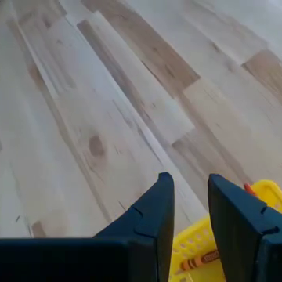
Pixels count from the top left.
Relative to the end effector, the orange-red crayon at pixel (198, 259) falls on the right.
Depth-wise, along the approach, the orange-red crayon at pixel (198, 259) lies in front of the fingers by 76 mm.
